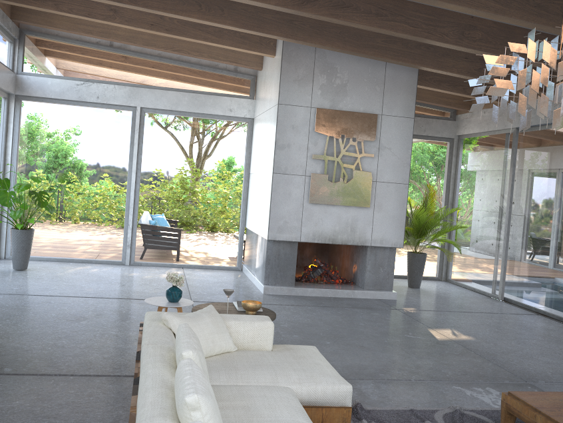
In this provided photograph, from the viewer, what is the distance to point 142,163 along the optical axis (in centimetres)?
999

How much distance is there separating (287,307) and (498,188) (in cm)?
436

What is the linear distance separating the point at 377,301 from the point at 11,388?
549 cm

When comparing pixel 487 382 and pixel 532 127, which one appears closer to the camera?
pixel 487 382

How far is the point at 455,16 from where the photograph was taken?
679cm

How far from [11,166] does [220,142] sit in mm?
3442

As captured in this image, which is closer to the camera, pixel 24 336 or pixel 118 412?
pixel 118 412

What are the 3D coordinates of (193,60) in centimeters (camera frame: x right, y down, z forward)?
(-151, -259, 1007)

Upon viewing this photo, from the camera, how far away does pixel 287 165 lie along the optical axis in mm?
8310

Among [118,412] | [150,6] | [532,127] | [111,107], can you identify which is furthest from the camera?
[111,107]

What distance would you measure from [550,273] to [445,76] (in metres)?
3.33

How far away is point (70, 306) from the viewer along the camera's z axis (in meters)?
6.62

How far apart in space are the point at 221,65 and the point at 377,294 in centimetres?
471

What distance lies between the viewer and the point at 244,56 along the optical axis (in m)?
9.66

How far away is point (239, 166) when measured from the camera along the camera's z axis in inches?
407

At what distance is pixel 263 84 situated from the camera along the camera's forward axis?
31.2 feet

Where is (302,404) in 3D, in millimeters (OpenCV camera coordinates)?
(134, 1233, 3807)

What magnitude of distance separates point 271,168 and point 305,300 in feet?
6.31

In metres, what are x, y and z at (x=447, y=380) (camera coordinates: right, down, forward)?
(1.42, 1.44, 5.09)

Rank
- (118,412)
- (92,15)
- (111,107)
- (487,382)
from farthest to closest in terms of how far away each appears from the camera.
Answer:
1. (111,107)
2. (92,15)
3. (487,382)
4. (118,412)

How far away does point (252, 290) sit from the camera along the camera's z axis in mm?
8594

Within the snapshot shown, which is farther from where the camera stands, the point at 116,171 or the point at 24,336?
the point at 116,171

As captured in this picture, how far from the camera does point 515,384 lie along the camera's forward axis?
5116mm
